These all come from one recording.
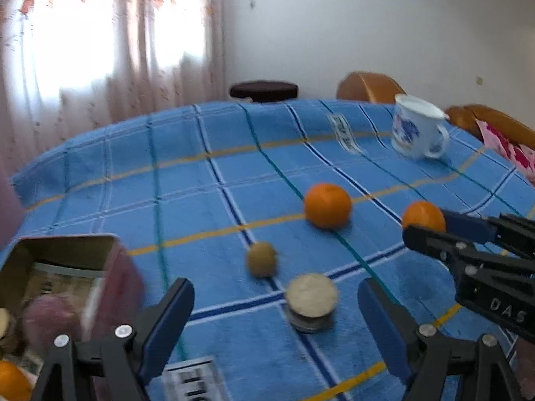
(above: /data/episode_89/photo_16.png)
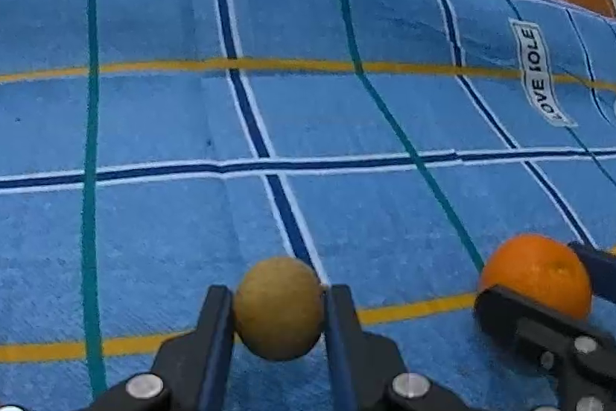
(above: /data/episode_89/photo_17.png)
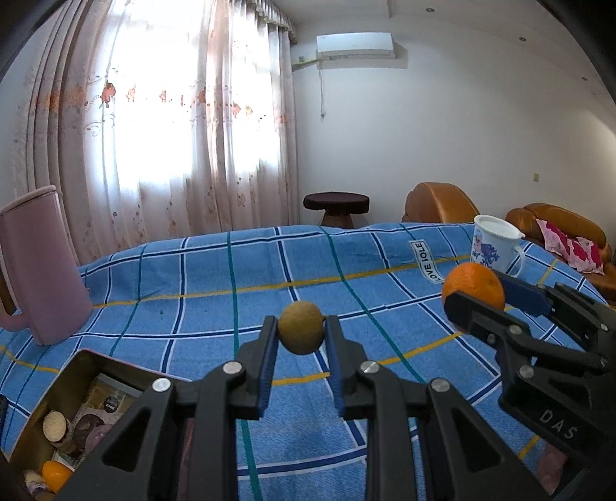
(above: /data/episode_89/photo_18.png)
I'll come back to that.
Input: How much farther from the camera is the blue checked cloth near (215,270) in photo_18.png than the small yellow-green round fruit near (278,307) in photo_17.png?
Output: 9 in.
